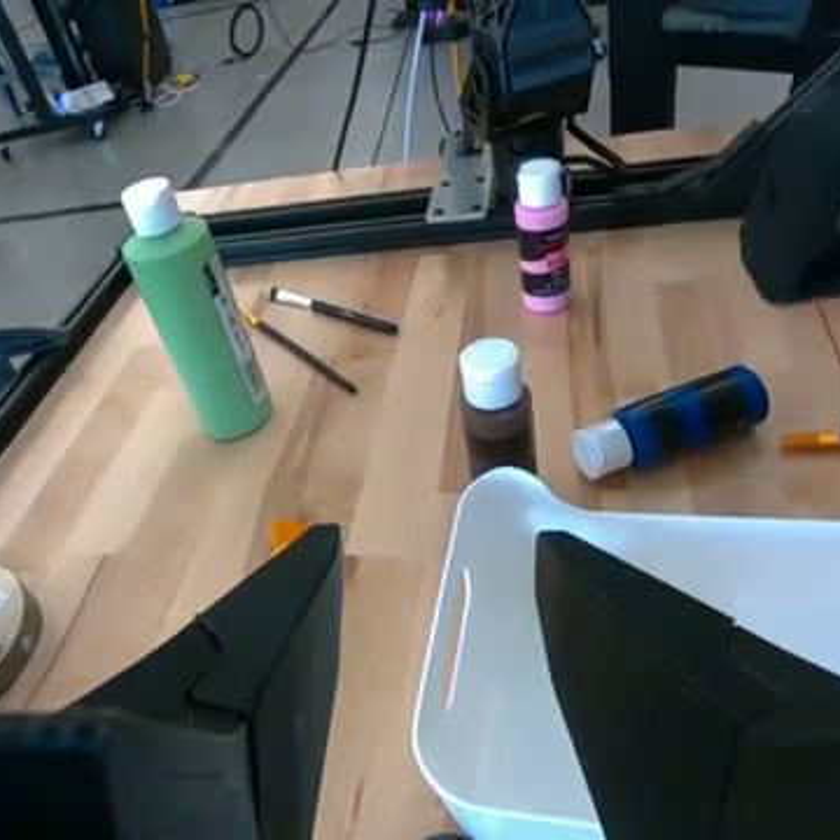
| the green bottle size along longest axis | 16.6 cm. |
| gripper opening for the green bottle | 4.9 cm. |
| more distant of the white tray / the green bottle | The green bottle. |
